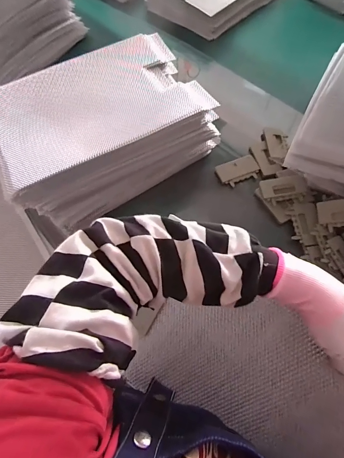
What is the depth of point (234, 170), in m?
0.613
